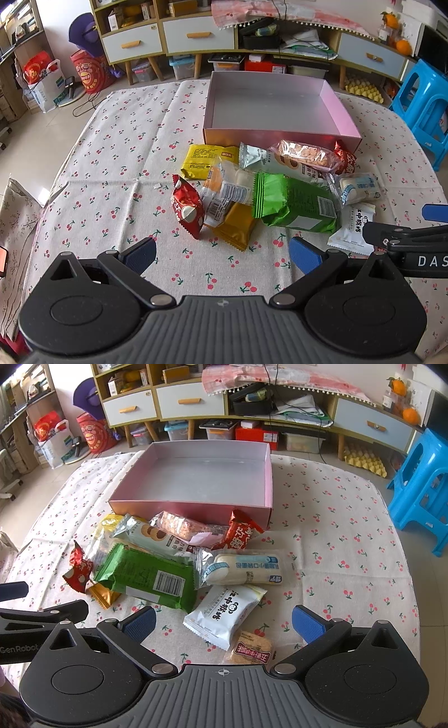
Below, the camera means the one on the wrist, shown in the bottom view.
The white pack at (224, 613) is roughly 0.051 metres across.
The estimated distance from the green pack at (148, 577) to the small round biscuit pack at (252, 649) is 0.129 metres.
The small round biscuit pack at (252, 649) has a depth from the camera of 0.194 metres.
